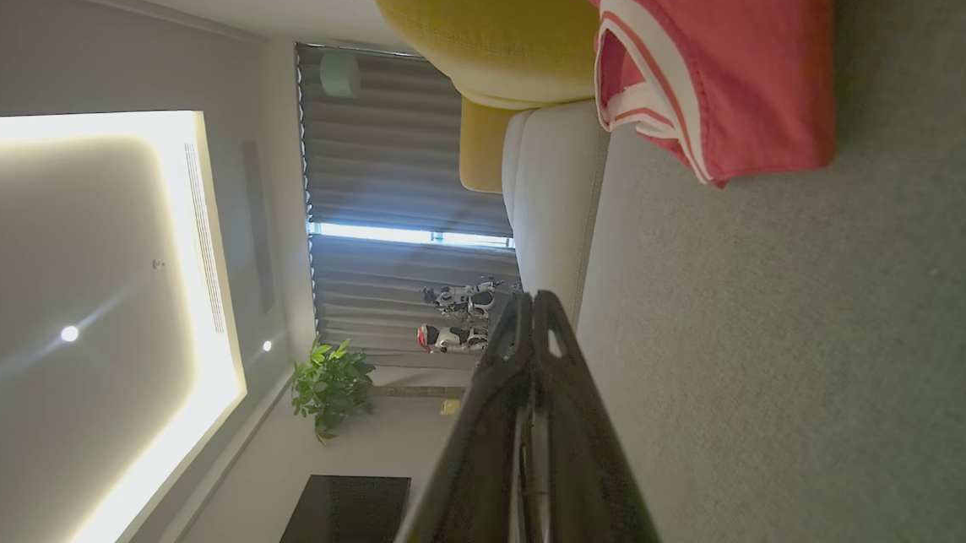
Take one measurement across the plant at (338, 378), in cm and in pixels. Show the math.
Actual size ≈ 73.6 cm
Edge pixels: (294, 411), (364, 360)
Size in the image = √((364 − 294)² + (411 − 360)²) = 87 px
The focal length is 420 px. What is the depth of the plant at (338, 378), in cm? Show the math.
Depth = focal length × actual size ÷ size in the image = 420 × 73.6 ÷ 87 = 355.3 cm
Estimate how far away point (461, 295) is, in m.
3.784
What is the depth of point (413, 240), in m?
3.990
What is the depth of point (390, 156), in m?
3.711
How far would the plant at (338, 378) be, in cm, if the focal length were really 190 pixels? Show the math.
Depth = focal length × actual size ÷ size in the image = 190 × 73.6 ÷ 87 = 160.7 cm
